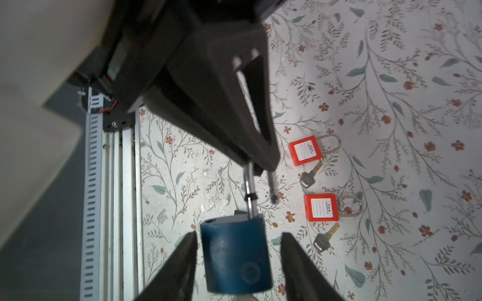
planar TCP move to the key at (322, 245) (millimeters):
right: 137 and down: 172
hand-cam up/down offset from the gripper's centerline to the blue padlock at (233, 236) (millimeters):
up: 8
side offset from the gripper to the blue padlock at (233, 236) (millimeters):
left: 2
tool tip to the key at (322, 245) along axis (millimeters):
114
